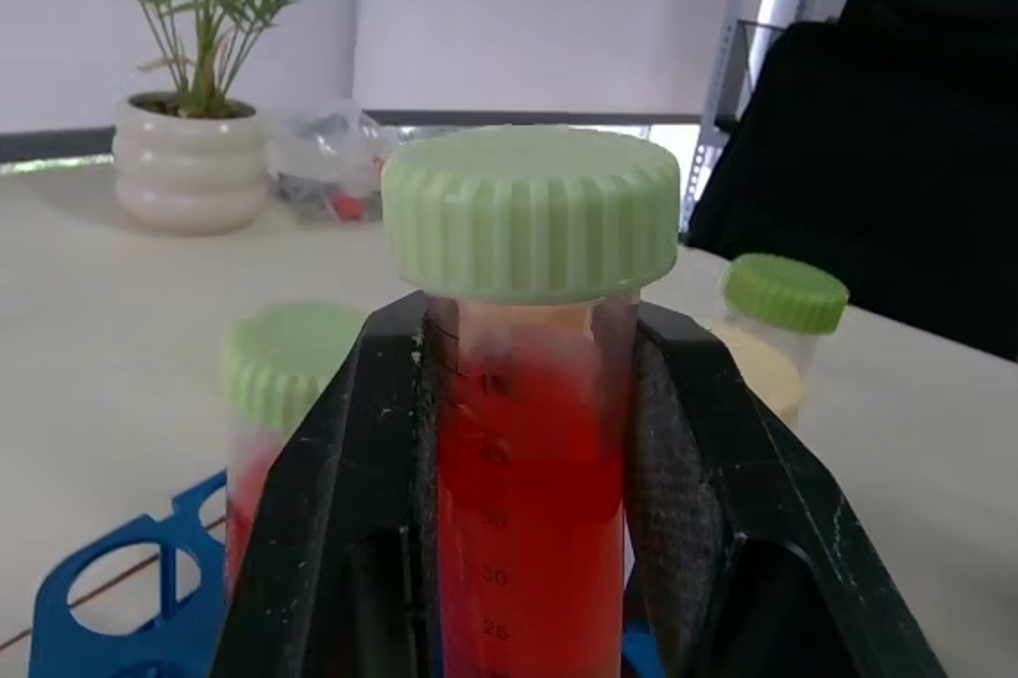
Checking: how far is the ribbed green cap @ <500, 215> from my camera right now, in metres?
0.071 m, roughly.

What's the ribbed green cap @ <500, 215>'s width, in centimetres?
Somewhere near 3.2 cm.

